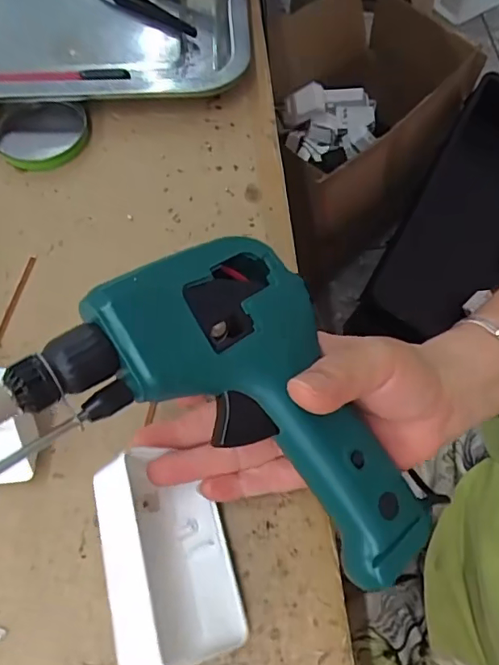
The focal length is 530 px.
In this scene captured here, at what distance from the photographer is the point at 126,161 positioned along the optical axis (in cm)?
36.7

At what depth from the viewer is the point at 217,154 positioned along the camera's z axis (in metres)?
0.374

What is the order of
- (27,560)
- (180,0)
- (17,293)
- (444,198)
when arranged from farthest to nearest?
(444,198)
(180,0)
(17,293)
(27,560)

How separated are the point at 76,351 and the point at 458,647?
351mm

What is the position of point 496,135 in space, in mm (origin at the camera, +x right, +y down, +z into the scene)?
(448, -356, 943)

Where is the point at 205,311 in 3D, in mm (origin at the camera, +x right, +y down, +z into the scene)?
(-18, -9, 216)

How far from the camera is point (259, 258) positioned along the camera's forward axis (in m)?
0.230

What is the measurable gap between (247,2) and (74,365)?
367 mm

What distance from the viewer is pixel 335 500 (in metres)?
0.230

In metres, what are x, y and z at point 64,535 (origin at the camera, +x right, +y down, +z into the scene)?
(-0.094, 0.103, 0.270)

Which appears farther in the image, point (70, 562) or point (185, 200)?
point (185, 200)

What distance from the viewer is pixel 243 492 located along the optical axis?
257 mm

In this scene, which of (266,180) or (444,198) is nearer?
(266,180)

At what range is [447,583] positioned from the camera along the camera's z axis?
37.7 centimetres

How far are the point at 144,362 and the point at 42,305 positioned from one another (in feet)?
0.517

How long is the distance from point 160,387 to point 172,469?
6.5 centimetres

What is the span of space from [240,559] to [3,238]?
9.64 inches

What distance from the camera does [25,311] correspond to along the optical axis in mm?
325

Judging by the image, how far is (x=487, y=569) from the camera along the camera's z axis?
1.099 ft

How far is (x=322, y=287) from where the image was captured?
3.922ft

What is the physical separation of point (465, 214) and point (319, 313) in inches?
14.43

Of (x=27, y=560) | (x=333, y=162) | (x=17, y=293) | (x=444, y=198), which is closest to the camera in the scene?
(x=27, y=560)

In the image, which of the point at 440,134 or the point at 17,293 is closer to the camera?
the point at 17,293
